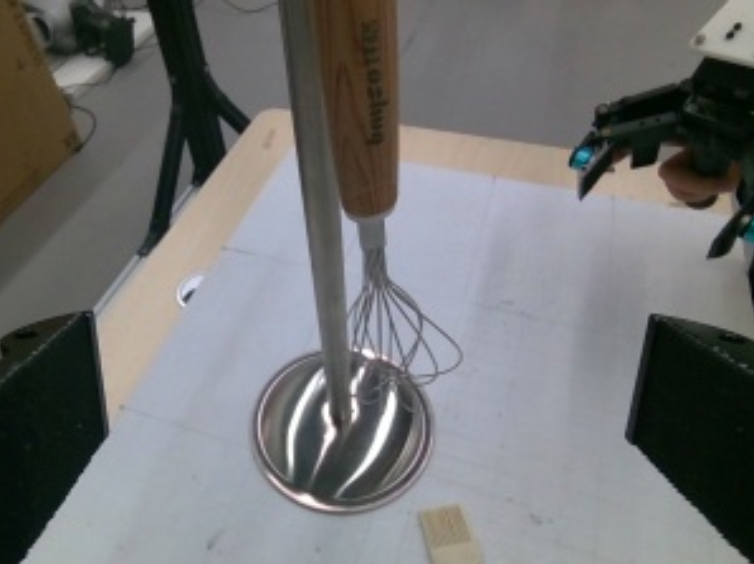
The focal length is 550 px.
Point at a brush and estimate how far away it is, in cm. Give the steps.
Location: (454, 550)
Opposite edges: (434, 562), (480, 550)
Apparent size = sqrt((480 - 434)^2 + (562 - 550)^2) = 48 px
Real size: about 3.3 cm
Distance = focal length * real size / apparent size = 550 * 3.3 / 48 = 37.8 cm
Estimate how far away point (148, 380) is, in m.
0.488
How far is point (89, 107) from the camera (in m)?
2.017
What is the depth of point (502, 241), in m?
0.565
